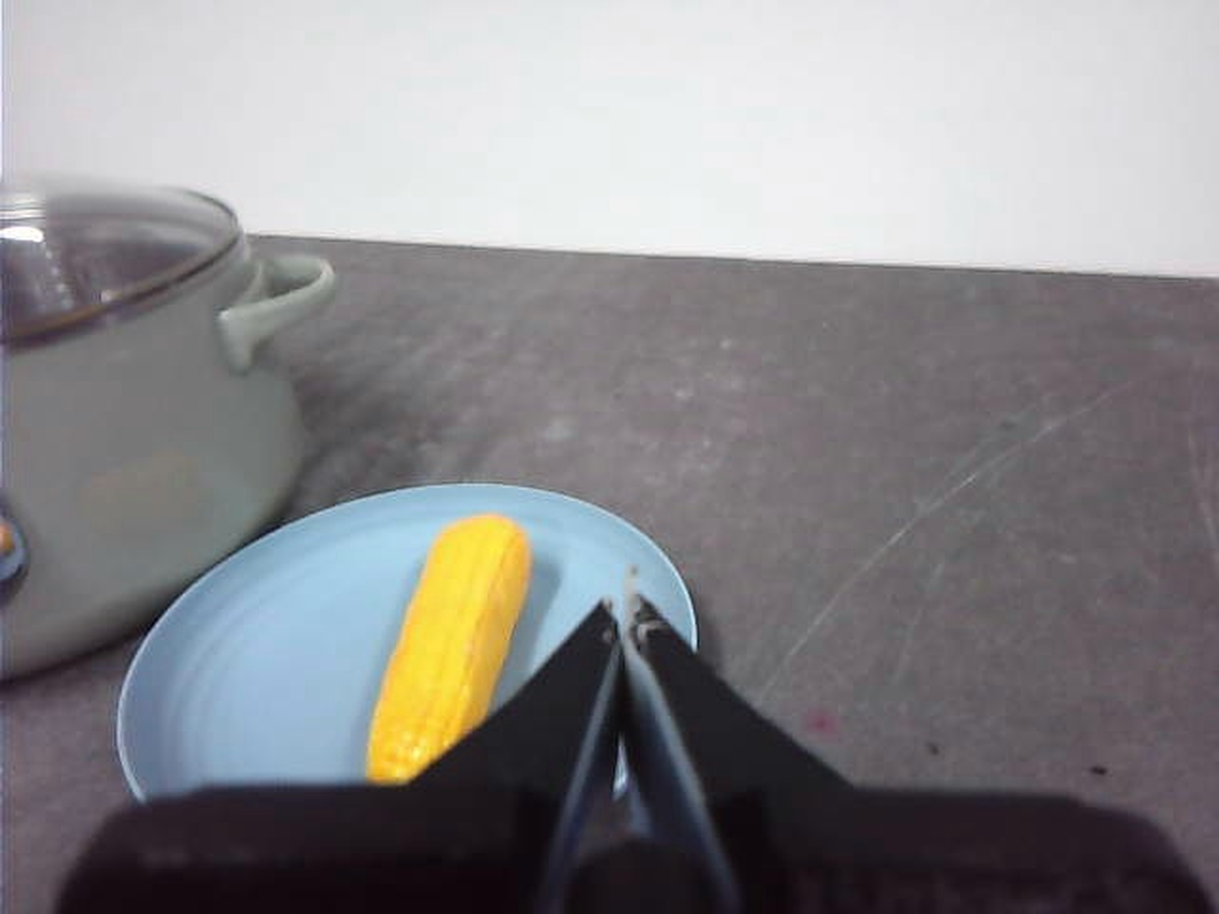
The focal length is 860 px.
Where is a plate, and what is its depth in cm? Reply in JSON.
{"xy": [252, 684], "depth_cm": 31.9}
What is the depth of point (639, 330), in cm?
62.6
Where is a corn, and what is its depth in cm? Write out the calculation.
Pixel: (467, 600)
Edges: (400, 635), (500, 670)
Span in pixels = sqrt((500 - 400)**2 + (670 - 635)**2) = 106 px
True span ~ 3.8 cm
Distance = focal length * true span / span in pixels = 860 * 3.8 / 106 = 30.8 cm
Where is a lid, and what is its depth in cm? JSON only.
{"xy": [90, 248], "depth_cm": 42.2}
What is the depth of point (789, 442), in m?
0.481
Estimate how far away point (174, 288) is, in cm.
31.7
